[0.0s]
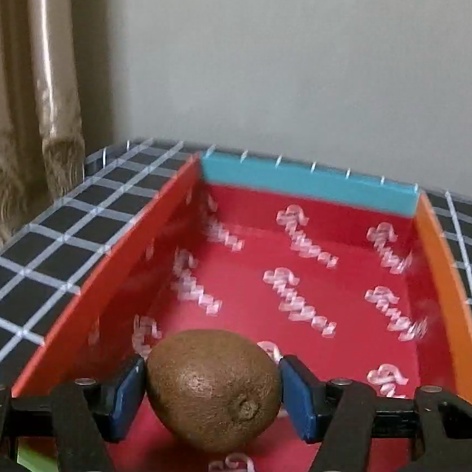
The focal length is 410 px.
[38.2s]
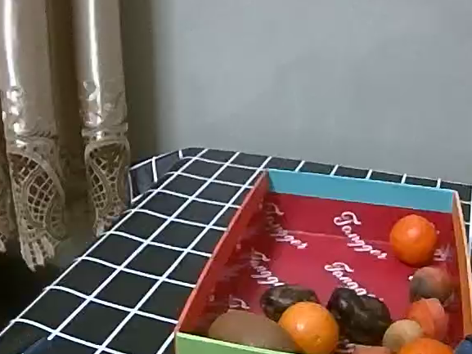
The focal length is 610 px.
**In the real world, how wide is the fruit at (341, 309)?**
roughly 0.042 metres

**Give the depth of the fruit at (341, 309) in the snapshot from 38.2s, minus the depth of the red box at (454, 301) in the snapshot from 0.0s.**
0.212 metres

